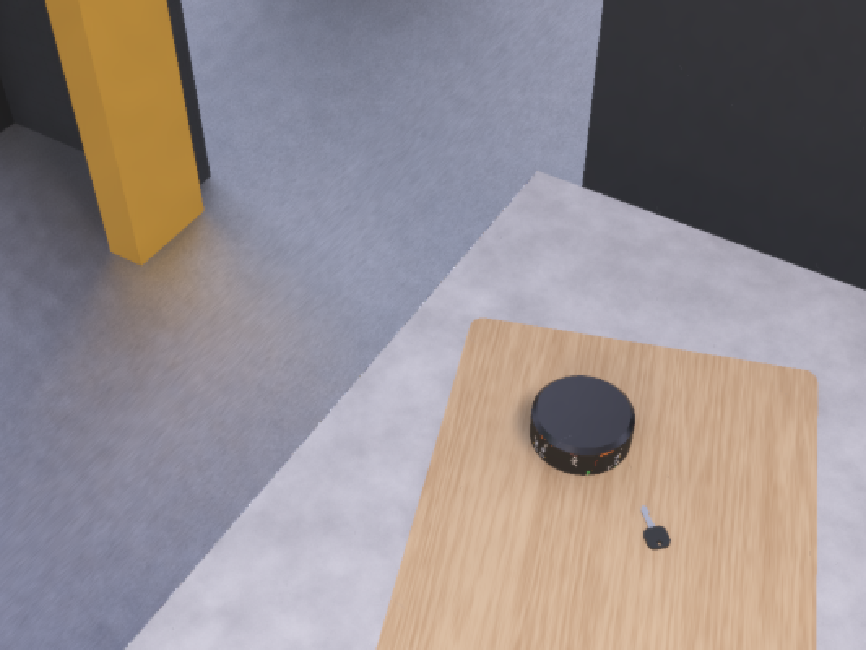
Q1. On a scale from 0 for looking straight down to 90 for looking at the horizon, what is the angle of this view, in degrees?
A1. 44

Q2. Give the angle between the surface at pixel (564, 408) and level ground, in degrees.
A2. 0

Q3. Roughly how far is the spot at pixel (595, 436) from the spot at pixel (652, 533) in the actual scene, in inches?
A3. 3.5

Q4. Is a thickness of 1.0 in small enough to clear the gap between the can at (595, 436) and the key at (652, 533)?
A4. yes

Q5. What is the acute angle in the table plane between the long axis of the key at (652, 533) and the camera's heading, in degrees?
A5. 13

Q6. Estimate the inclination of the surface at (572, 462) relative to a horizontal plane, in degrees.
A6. 89

